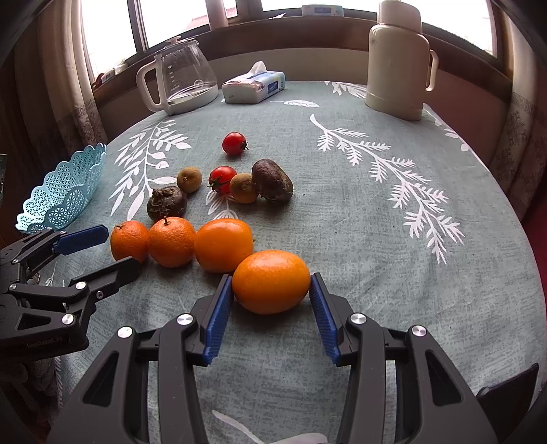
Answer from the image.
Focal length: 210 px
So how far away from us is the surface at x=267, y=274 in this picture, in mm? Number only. 105
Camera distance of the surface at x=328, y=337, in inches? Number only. 2.9
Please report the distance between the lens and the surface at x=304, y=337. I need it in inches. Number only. 4.2
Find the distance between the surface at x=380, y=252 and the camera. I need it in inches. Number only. 5.4
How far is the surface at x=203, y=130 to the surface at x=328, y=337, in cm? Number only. 33.6
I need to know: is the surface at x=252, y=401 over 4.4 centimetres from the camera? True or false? True
